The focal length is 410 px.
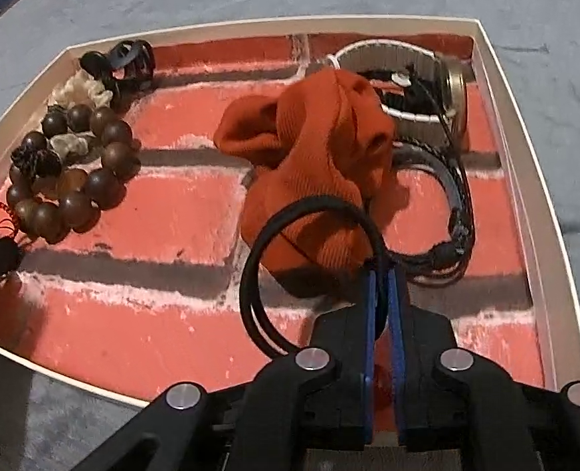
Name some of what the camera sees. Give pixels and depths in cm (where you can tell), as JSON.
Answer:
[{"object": "rust-orange fabric scrunchie", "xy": [315, 155], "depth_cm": 11.7}, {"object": "black elastic hair tie", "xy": [269, 248]}]

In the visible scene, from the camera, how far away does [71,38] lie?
391mm

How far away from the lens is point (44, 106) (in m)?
0.275

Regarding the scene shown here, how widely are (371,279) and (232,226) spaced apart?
0.091m

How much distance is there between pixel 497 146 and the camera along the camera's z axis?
7.32 inches

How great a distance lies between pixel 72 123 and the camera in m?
0.230

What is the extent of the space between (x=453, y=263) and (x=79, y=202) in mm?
182

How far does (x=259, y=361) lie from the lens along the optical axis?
0.490 feet

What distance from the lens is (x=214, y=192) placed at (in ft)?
0.668

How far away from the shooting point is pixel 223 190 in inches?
8.00

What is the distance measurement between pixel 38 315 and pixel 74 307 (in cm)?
2.4

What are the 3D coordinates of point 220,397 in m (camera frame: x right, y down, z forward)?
(-0.015, 0.033, 0.079)

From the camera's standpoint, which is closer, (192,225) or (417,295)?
(417,295)

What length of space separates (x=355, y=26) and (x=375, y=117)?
0.136 meters

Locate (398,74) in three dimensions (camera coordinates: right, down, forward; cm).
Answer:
(5.7, -8.7, 20.3)

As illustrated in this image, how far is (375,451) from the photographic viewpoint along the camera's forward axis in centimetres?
12.2

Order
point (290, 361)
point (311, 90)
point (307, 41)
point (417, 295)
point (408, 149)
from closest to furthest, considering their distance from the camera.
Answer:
point (290, 361) → point (311, 90) → point (417, 295) → point (408, 149) → point (307, 41)

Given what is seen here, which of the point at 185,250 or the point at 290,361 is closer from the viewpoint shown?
the point at 290,361
